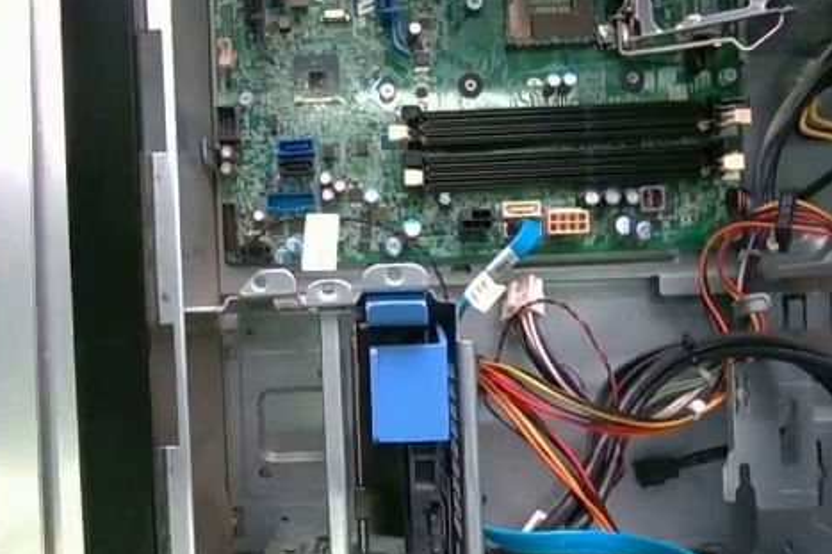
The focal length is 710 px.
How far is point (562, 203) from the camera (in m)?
0.329
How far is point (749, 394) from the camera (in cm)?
28.6
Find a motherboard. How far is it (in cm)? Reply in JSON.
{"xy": [435, 73], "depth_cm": 33.3}
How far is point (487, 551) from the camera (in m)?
0.284
